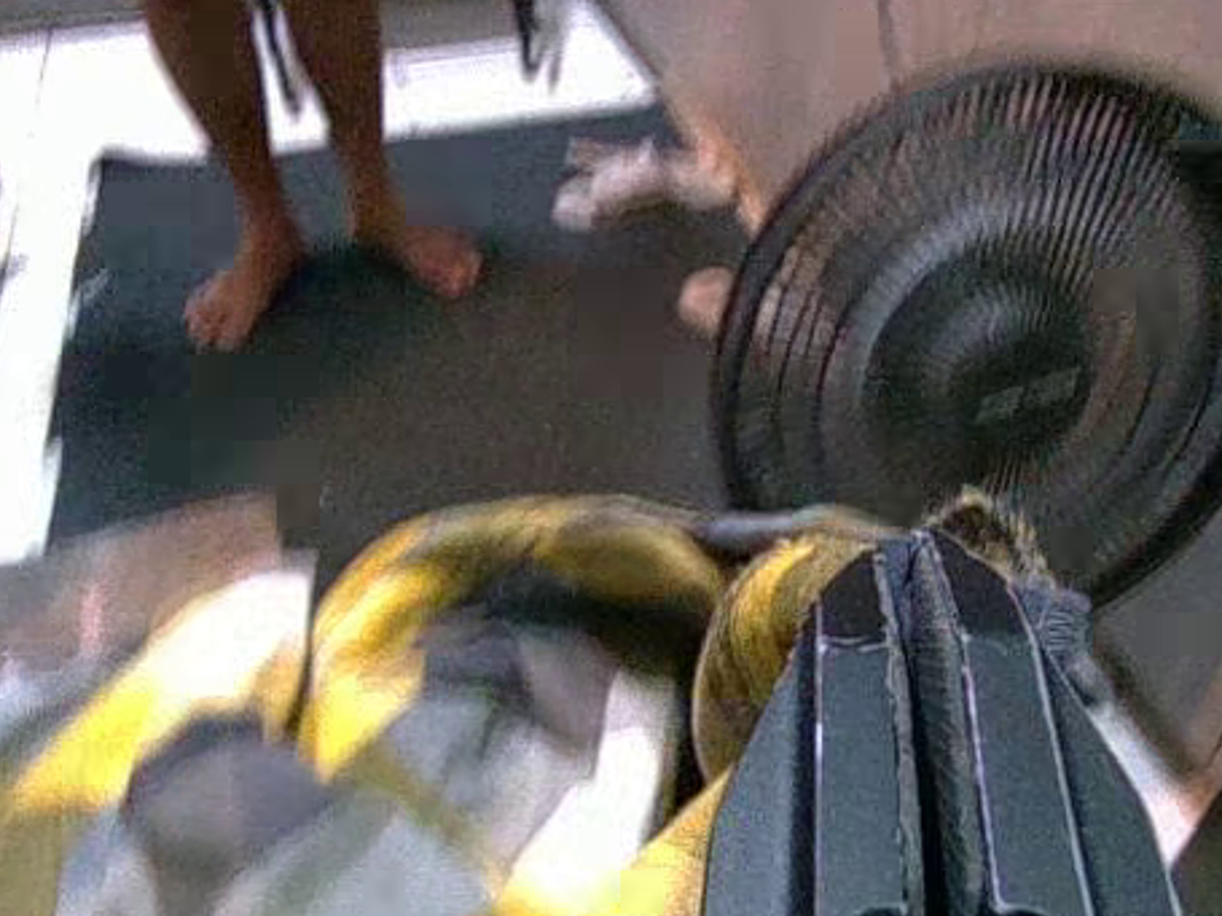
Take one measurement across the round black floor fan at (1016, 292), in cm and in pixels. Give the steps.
Actual size ~ 21.4 cm
Opposite edges: (969, 482), (1073, 68)
Size in pixels = sqrt((1073 - 969)**2 + (482 - 68)**2) = 427 px
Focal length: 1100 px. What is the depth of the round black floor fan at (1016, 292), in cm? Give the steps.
Distance from the camera = focal length * actual size / size in pixels = 1100 * 21.4 / 427 = 55.1 cm
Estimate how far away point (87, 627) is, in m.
0.897
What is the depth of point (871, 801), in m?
0.075
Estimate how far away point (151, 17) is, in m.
1.046
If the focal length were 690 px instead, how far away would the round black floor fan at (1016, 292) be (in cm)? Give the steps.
Distance from the camera = focal length * actual size / size in pixels = 690 * 21.4 / 427 = 34.6 cm
